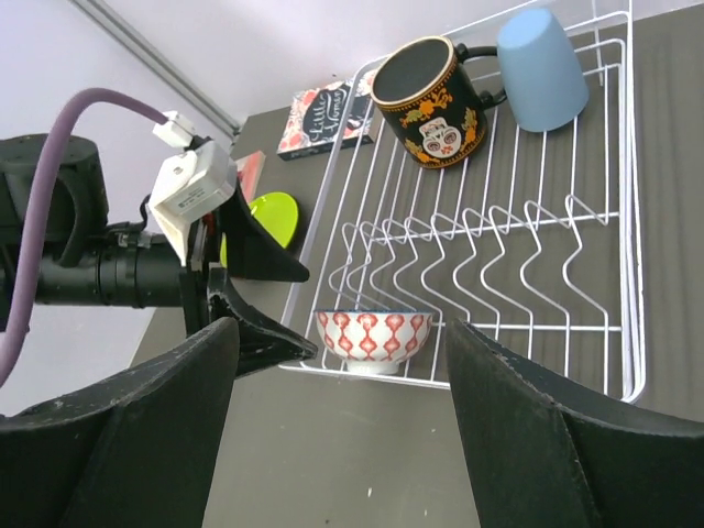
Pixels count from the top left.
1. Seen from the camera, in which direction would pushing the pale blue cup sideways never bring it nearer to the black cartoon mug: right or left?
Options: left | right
right
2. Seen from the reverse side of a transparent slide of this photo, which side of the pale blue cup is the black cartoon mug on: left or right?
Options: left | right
right
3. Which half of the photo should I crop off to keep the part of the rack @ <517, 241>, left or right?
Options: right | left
left
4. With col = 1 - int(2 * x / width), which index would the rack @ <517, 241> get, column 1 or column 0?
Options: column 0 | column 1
column 0
